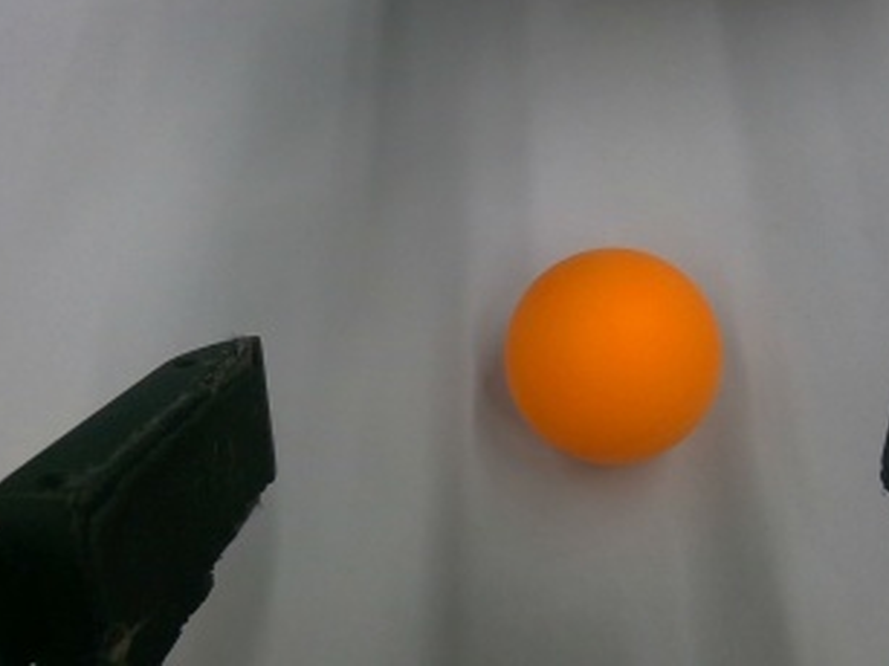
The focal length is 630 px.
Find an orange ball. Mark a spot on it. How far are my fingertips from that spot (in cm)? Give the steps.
Where the fingertips would meet: at (578, 354), depth: about 11.2 cm
Orange ball: at (612, 351), depth: about 10.4 cm
Ahead = object depth - fingertip depth = 10.4 - 11.2 = -0.8 cm
Right of the fingertips: about 0.5 cm
Down from the fingertips: about -0.1 cm
Straight-line distance = sqrt(ahead^2 + right^2 + down^2) = sqrt((-0.8)^2 + 0.5^2 + (-0.1)^2) = 0.9 cm
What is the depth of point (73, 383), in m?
0.149
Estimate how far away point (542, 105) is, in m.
0.162
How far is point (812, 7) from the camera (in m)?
0.165
